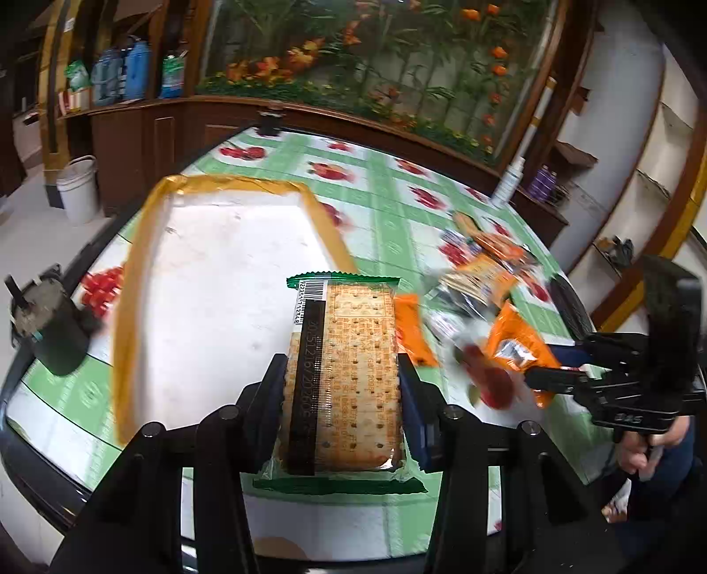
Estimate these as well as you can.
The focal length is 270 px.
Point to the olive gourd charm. no olive gourd charm visible
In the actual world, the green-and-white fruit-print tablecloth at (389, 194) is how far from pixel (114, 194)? 164.1 cm
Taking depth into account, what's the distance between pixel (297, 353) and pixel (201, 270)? 17.1 cm
